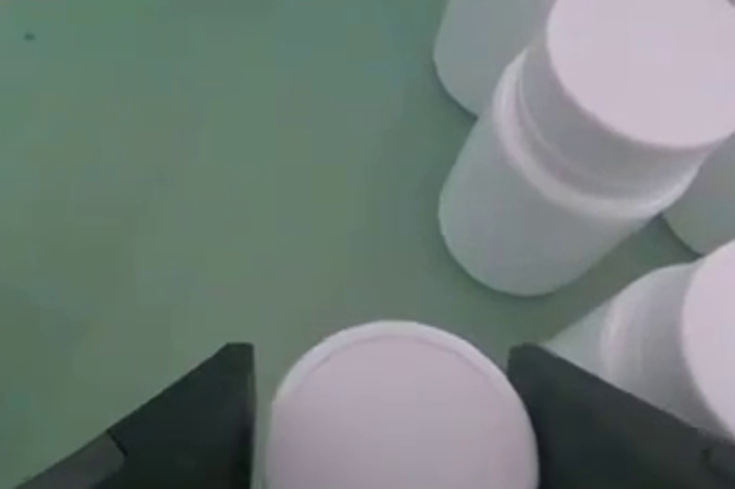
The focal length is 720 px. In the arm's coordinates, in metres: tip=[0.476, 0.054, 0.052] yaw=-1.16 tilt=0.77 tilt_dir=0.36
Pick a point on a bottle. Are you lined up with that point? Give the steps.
Bottle: at (402, 459)
Going straight down, the gripper lands at: (378, 401)
Offset right in the image ≈ 0.001 m
Offset up in the image ≈ -0.011 m
Image right, in the arm's axes = (cos(yaw), sin(yaw)) = (cos(-1.16), sin(-1.16)) = (0.399, -0.917)
Image up, in the arm's axes = (-sin(yaw), cos(yaw)) = (0.917, 0.399)
Move = offset right · image right + offset up · image up = 0.001 · (0.399, -0.917) + (-0.011) · (0.917, 0.399) = (-0.010, -0.005) m
Goal = tip + move = (0.476, 0.054) + (-0.010, -0.005) = (0.466, 0.049) m
Distance to move = √((-0.010)² + (-0.005)²) = 0.011 m
Lined up (within 0.02 m)? 0.011 < 0.02, so yes
